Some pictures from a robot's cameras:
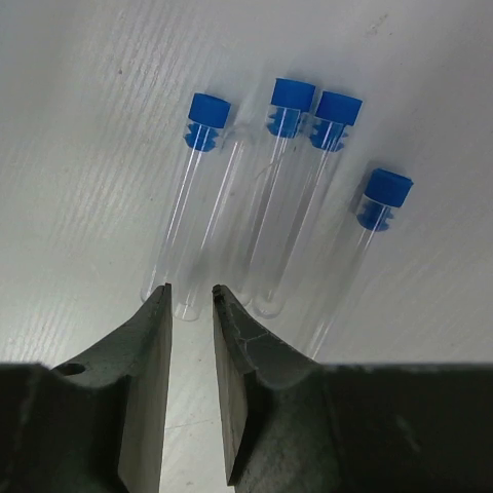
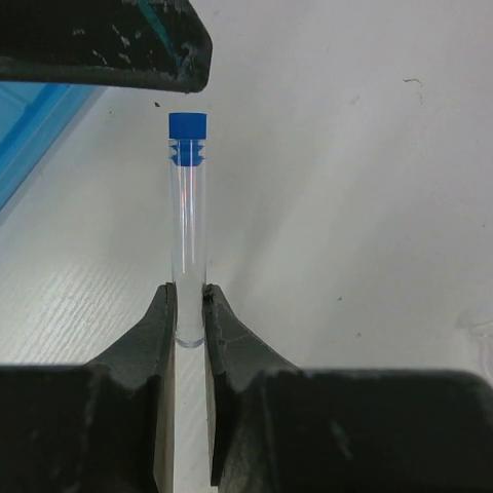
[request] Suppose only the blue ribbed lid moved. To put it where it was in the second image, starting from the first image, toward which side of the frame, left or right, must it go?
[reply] Left
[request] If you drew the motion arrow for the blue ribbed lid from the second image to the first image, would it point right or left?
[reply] Right
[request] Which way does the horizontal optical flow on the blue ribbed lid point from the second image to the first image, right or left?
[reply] Right
